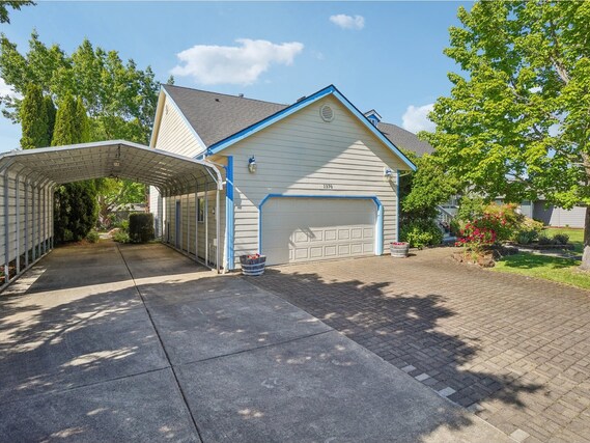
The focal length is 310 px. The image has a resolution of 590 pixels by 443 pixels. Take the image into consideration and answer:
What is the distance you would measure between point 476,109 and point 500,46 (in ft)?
6.08

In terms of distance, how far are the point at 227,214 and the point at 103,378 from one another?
6028 millimetres

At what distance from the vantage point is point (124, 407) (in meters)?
2.91

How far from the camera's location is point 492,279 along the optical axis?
8.72 meters

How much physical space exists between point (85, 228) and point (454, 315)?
1738cm

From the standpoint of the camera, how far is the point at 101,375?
3446mm

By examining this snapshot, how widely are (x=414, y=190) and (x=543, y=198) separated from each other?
4.63 metres

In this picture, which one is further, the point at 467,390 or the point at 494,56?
the point at 494,56

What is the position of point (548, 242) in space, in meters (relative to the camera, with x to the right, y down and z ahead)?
(11.73, 0.96, 14.88)

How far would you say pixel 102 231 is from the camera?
79.4 ft

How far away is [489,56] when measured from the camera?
9490 millimetres

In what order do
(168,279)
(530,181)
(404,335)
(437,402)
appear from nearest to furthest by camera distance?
(437,402) < (404,335) < (168,279) < (530,181)

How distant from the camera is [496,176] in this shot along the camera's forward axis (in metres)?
9.29

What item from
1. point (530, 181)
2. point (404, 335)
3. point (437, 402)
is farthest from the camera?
point (530, 181)

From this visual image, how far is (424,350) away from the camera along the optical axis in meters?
4.29

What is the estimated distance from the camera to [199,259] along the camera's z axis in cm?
1087

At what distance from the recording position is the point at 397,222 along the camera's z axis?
13.0 m

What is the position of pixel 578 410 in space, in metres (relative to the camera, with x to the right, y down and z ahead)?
(2.73, 1.83, 3.11)

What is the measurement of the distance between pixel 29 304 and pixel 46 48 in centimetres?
2695

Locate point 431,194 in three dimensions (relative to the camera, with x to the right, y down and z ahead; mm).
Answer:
(5889, -1172, 13602)

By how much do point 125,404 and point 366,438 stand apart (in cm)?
229

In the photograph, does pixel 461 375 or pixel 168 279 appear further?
pixel 168 279

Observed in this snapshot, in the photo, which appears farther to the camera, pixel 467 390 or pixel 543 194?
pixel 543 194
